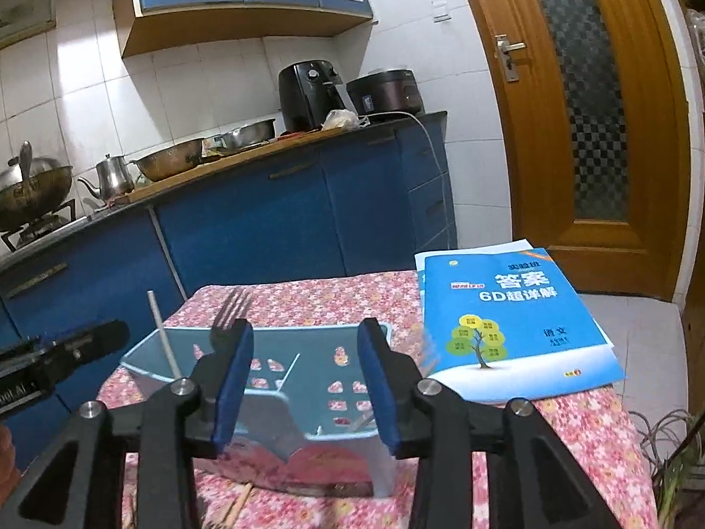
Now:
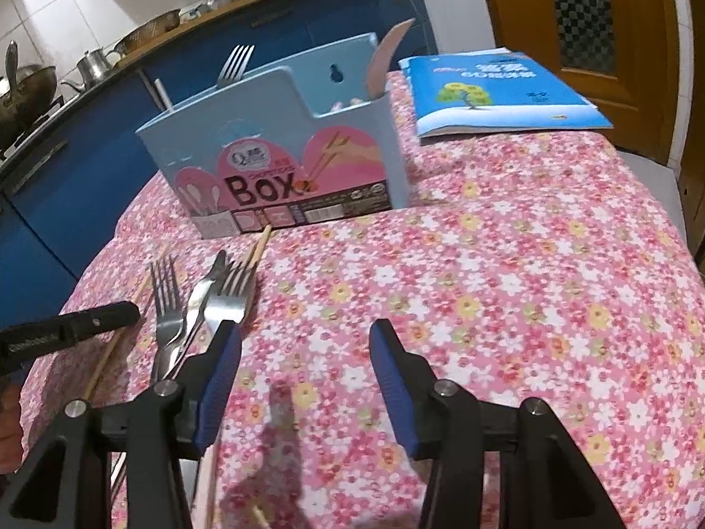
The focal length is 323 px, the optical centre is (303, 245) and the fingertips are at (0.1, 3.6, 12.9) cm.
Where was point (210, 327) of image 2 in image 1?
out of view
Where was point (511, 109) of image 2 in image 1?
[524, 365]
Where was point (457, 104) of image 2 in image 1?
[469, 360]
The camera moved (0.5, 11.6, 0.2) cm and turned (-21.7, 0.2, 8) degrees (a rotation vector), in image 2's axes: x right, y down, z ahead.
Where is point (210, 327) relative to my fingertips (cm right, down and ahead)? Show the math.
Same point in image 1: out of view, so can't triangulate
Depth by eye ≈ 17.7 cm
Right of the camera ≈ -5.3 cm
Down from the camera ≈ 4.7 cm
Offset = (right, down, depth) - fingertips = (-5.3, 4.7, 17.7) - (0.1, 3.6, 12.9) = (-5.4, 1.1, 4.8) cm
Would the fingertips close on that exact spot? no
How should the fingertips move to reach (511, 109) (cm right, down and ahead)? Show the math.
Same point in image 1: (524, 365)
Lens distortion: too large to triangulate
Depth by eye ≈ 23.1 cm
Right of the camera ≈ 19.1 cm
Down from the camera ≈ -12.5 cm
Offset = (right, down, depth) - fingertips = (19.1, -12.5, 23.1) - (0.1, 3.6, 12.9) = (19.0, -16.1, 10.2) cm
Would the fingertips close on that exact spot? no
